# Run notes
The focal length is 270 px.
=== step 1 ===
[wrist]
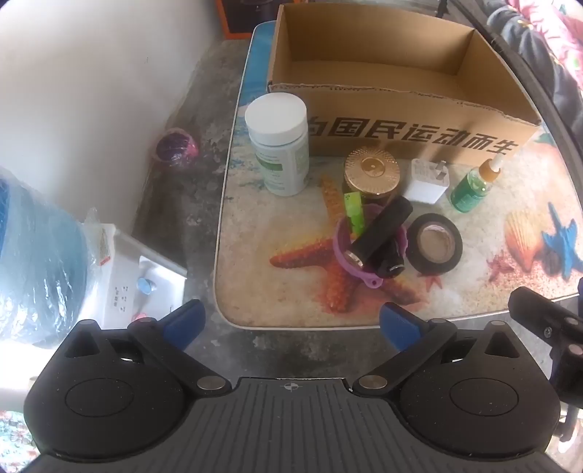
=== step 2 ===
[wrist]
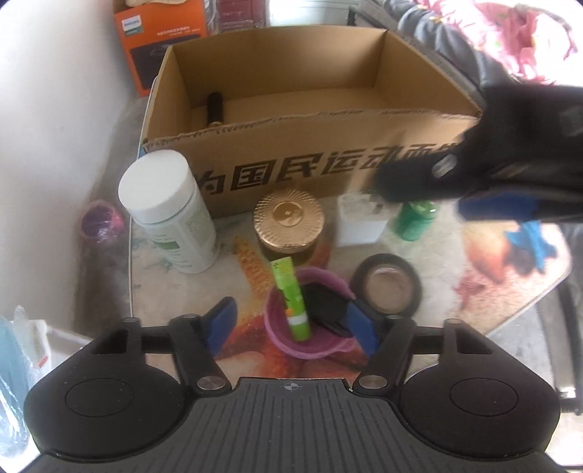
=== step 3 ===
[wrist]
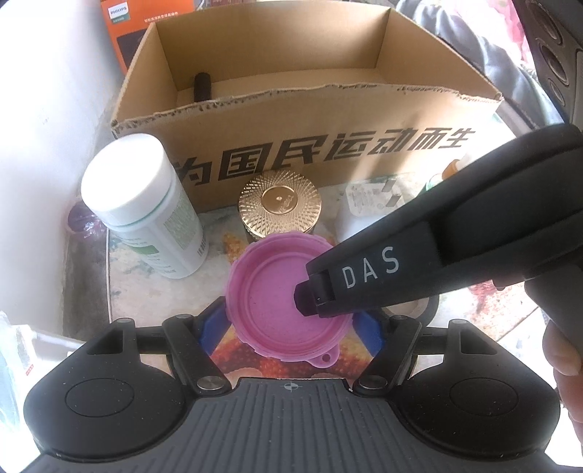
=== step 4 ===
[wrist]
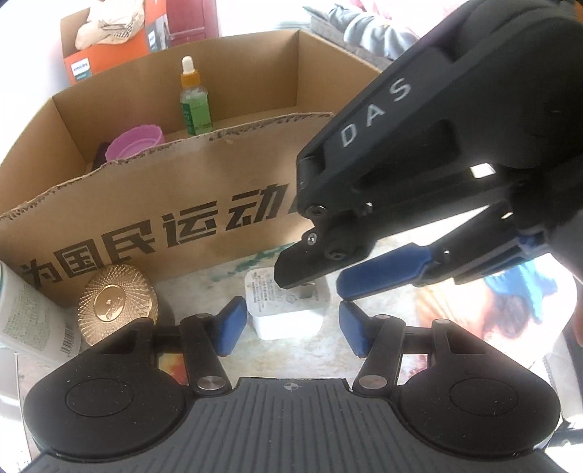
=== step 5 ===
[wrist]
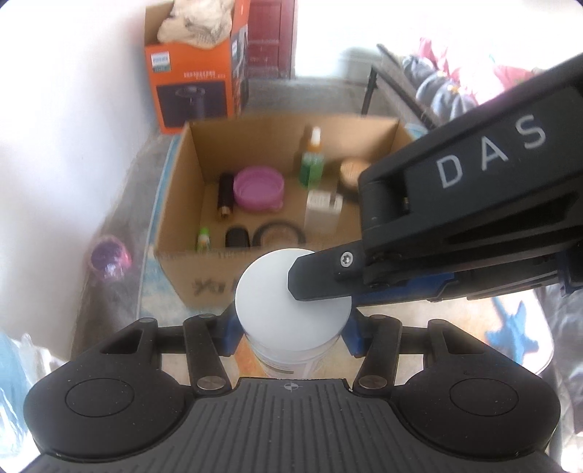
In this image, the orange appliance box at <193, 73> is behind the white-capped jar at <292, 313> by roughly 87.7 cm.
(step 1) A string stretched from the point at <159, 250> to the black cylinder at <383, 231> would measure 73.4 cm.
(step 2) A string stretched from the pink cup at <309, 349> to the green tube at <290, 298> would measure 4.1 cm.
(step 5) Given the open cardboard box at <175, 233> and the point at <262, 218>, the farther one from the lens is the point at <262, 218>.
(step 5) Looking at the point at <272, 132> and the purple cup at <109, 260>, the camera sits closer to the point at <272, 132>.
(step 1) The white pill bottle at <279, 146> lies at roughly 20.5 cm from the camera.
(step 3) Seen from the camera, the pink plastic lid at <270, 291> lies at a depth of 14.1 cm.
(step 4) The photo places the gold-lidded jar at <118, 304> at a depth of 12.5 cm.
